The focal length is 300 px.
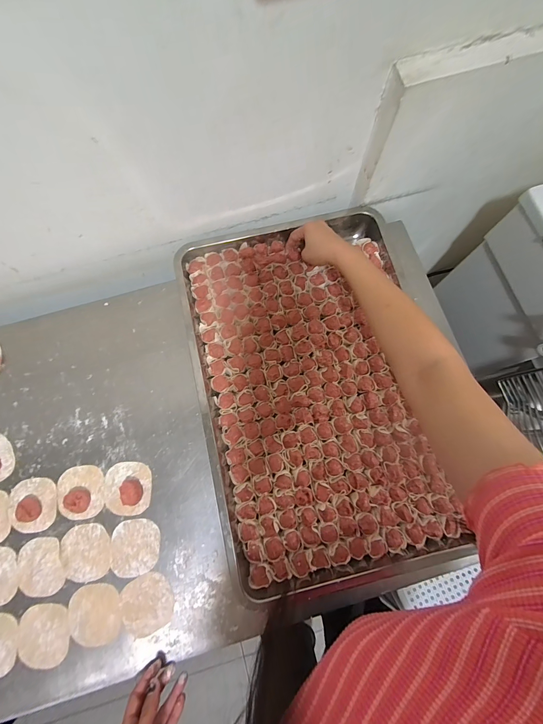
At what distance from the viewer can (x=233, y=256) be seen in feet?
1.818

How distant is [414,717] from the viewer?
0.593 feet

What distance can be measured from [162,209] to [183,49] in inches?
7.98

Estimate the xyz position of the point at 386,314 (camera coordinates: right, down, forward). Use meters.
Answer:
(0.145, -0.060, 0.383)

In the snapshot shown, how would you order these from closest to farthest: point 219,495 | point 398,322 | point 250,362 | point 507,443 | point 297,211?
point 507,443, point 398,322, point 219,495, point 250,362, point 297,211

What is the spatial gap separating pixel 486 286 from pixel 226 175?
61.2 cm

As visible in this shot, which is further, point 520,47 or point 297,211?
point 297,211

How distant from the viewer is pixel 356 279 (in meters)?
0.423

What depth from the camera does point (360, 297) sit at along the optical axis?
419 millimetres

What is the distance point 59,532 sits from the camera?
0.491m

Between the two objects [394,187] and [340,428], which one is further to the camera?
[394,187]

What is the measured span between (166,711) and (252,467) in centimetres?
34.0

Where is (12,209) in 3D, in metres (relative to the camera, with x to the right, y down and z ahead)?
(-0.356, -0.210, 0.416)

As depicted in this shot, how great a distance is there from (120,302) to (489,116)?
678 millimetres

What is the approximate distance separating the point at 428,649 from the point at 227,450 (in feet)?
1.115

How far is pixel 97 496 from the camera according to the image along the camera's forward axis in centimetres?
49.9

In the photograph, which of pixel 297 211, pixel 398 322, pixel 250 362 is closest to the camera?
pixel 398 322

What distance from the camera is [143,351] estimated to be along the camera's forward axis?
0.560 metres

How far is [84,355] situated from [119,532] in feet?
1.023

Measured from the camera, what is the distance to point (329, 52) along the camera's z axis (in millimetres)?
344

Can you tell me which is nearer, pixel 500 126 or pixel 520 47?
pixel 520 47

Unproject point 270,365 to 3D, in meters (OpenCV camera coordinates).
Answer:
(-0.001, 0.006, 0.516)

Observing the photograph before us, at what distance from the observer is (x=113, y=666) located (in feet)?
1.466
